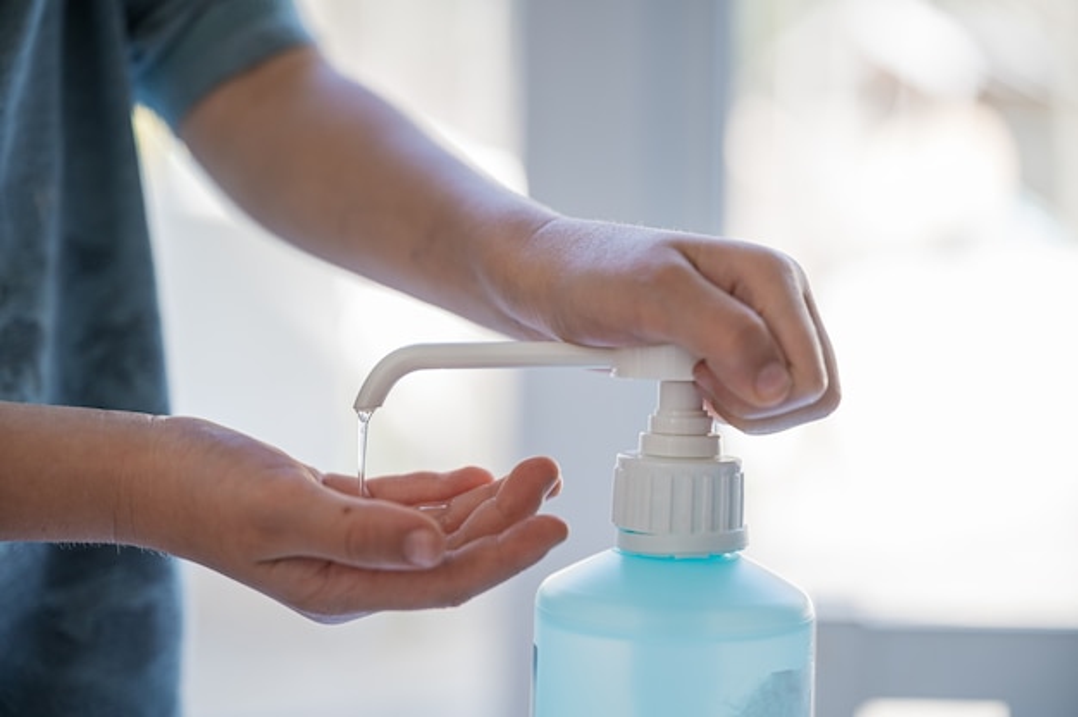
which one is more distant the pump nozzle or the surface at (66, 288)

Looks like the surface at (66, 288).

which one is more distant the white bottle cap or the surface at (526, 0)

Looks like the surface at (526, 0).

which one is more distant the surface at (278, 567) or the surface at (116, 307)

Looks like the surface at (116, 307).

